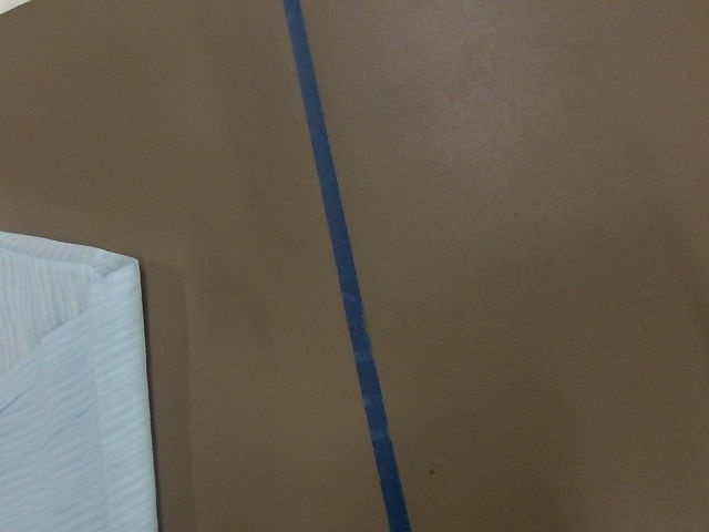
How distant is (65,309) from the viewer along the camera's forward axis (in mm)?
302

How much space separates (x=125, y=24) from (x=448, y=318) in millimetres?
276

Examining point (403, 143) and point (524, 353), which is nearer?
point (524, 353)

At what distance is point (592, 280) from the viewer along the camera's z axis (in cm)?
24.3

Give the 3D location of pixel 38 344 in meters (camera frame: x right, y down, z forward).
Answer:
(-0.188, 0.047, 0.303)

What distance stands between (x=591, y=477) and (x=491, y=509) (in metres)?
0.047

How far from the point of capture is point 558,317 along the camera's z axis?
0.244 m

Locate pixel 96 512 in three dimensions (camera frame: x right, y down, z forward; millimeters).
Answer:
(-137, 131, 270)

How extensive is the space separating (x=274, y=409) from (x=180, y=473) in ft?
0.206

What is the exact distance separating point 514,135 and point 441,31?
0.073 meters

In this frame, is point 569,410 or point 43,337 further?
point 43,337

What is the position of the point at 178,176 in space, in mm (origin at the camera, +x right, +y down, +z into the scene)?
(-105, -52, 303)

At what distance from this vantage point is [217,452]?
0.270m

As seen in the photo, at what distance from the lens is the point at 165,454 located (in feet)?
0.907

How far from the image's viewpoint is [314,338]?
0.882 ft

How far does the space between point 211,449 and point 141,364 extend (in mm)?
59

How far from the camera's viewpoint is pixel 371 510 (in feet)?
0.816

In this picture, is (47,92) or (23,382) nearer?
(23,382)

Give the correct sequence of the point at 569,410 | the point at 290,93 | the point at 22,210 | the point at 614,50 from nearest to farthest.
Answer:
the point at 569,410
the point at 614,50
the point at 290,93
the point at 22,210

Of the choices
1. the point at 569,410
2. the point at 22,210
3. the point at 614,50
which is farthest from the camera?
the point at 22,210

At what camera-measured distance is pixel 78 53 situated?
33.4 centimetres

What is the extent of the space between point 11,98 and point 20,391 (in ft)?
0.636

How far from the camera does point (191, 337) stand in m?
0.284
